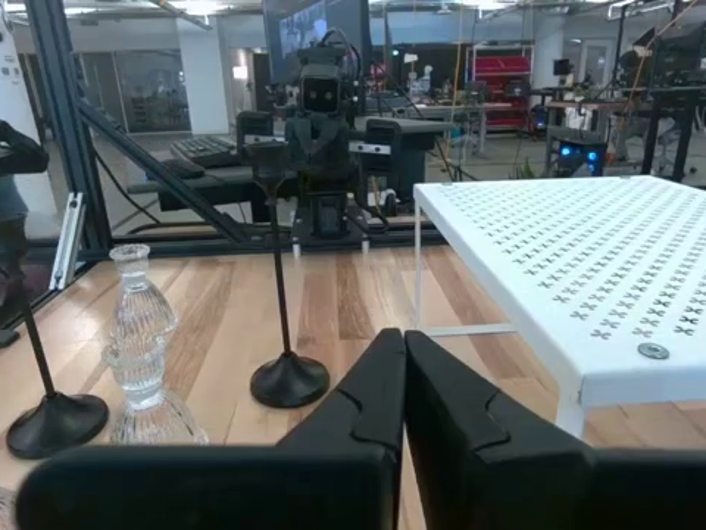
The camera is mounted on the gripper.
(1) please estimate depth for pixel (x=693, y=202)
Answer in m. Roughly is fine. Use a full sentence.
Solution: The z-distance from the camera to pixel (x=693, y=202) is 0.35m.
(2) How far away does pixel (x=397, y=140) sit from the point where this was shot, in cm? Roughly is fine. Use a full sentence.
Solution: The depth of pixel (x=397, y=140) is 61cm.
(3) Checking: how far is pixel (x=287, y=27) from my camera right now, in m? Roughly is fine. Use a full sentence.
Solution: The depth of pixel (x=287, y=27) is 1.29m.
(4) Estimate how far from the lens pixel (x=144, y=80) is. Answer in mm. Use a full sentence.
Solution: Relative to the camera, pixel (x=144, y=80) sits at a depth of 3541mm.
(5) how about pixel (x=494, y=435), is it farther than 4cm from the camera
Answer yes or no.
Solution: yes
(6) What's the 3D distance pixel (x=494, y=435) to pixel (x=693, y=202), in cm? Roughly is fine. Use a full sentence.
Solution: Taking depth into account, pixel (x=494, y=435) and pixel (x=693, y=202) are 38cm apart.
